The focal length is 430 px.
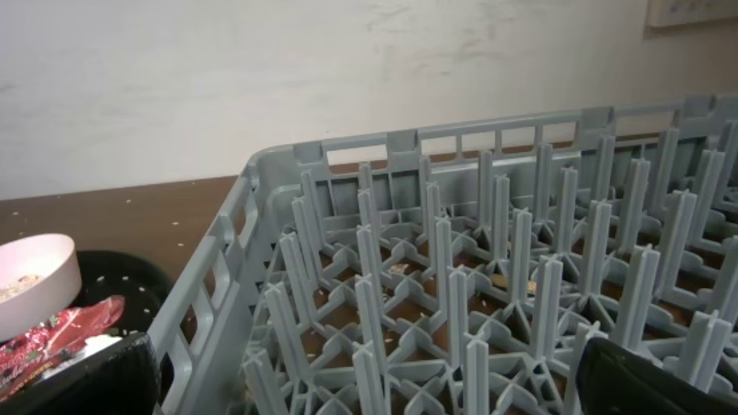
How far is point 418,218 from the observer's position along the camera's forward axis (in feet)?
1.518

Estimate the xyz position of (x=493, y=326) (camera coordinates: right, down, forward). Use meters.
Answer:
(0.086, 0.082, 0.302)

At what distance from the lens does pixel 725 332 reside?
7.89 inches

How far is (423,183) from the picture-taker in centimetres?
44.0

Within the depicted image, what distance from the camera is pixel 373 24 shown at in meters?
0.547

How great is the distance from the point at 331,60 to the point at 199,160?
25.2cm

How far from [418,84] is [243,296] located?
1.246ft

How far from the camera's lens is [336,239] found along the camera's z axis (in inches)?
17.41

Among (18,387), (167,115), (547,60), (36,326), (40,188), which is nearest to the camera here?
(18,387)

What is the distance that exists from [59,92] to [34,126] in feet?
0.247

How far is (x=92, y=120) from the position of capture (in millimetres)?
618

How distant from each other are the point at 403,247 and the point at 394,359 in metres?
0.124

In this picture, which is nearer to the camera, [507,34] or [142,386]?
[142,386]

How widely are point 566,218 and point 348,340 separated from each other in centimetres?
20.1

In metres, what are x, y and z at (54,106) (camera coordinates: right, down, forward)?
(-0.455, -0.147, 0.610)

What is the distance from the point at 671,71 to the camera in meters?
0.564

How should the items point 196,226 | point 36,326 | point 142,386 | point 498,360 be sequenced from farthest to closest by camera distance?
point 196,226 → point 36,326 → point 498,360 → point 142,386

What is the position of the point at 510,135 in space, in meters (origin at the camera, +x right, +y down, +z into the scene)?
(0.198, -0.101, 0.609)

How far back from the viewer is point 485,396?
21.5cm

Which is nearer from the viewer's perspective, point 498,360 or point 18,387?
point 498,360

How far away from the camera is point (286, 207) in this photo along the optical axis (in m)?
0.459

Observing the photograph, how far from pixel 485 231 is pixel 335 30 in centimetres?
32.6

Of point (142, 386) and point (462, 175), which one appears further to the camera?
point (462, 175)
